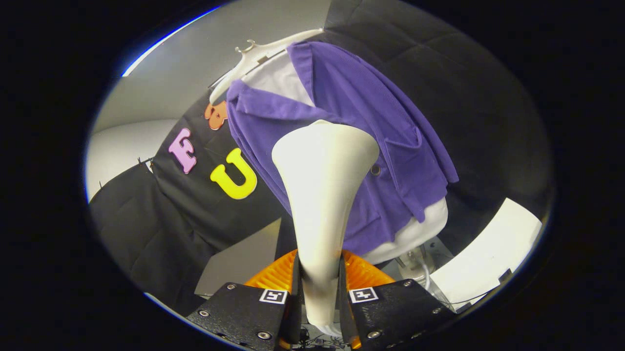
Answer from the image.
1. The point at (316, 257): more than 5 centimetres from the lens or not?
yes
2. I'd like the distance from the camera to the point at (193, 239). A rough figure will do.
75 centimetres
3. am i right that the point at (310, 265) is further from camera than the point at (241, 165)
no
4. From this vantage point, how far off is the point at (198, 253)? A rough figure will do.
71 centimetres
